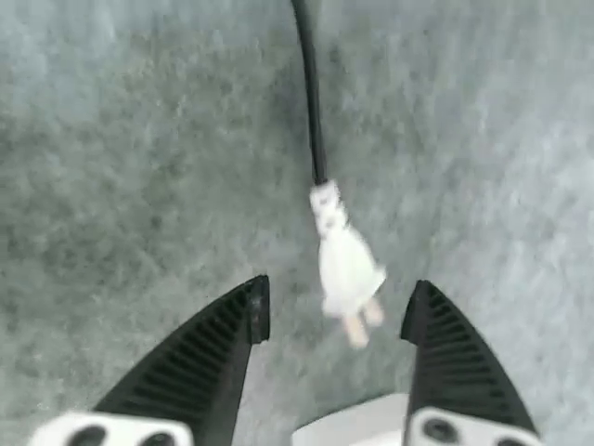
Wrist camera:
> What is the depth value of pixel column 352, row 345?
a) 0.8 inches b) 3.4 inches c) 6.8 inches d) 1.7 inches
c)
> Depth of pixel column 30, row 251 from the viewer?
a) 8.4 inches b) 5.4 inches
b)
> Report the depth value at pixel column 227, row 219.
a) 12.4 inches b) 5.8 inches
b)
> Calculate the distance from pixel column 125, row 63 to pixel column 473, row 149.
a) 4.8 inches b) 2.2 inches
a)
